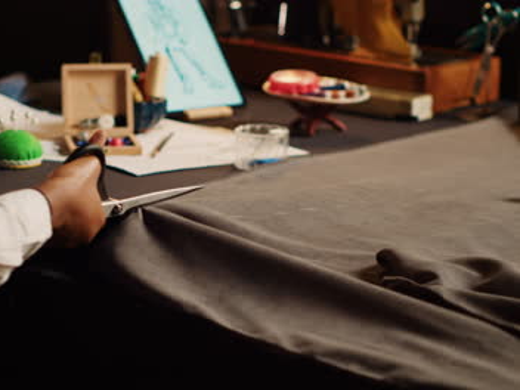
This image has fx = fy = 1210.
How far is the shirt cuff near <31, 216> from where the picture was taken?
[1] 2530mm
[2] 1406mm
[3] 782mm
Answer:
2
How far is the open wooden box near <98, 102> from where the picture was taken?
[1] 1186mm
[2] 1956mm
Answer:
2
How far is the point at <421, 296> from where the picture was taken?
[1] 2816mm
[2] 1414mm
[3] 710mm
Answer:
2
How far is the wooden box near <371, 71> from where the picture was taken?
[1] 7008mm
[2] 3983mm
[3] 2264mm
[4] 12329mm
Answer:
3
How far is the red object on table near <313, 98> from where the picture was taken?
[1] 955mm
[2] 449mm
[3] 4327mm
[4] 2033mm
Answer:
4
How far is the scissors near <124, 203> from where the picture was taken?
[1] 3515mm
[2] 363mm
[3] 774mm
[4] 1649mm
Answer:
4
